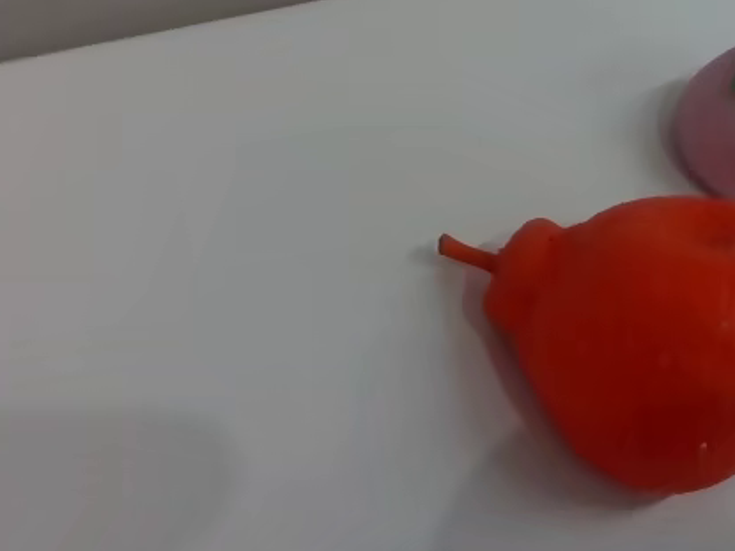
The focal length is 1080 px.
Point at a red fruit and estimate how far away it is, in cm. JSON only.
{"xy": [657, 318], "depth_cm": 26.5}
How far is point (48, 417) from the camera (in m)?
0.262
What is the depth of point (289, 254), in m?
0.310
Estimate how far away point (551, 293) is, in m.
0.285
